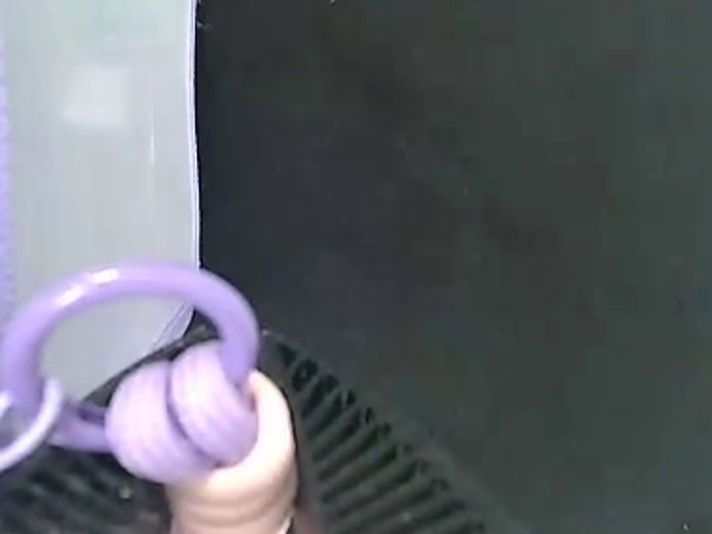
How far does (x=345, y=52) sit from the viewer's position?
30.3 cm

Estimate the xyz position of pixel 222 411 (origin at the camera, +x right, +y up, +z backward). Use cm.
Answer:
(-1.6, -1.7, -9.9)

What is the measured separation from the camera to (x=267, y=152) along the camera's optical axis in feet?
0.969

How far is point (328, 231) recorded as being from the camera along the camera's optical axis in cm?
30.4

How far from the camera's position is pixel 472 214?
322mm

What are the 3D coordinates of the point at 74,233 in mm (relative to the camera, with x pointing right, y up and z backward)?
(-93, 11, -278)

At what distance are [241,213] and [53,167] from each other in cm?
6.4

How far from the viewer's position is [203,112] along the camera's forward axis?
0.287 metres

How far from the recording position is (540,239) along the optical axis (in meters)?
0.332

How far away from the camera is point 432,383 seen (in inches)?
12.65

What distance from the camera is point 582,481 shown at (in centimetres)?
34.5

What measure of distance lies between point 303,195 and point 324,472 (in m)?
0.204

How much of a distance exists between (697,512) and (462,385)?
0.390 feet

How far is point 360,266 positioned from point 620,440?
0.129m

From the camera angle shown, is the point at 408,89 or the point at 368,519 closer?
the point at 368,519

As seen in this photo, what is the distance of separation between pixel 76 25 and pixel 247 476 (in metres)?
0.210

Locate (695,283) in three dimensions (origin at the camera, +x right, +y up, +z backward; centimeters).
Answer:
(13.5, -0.6, -35.5)

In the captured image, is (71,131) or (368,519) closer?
(368,519)

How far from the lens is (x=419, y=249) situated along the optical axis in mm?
316

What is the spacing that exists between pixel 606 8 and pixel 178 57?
165 millimetres
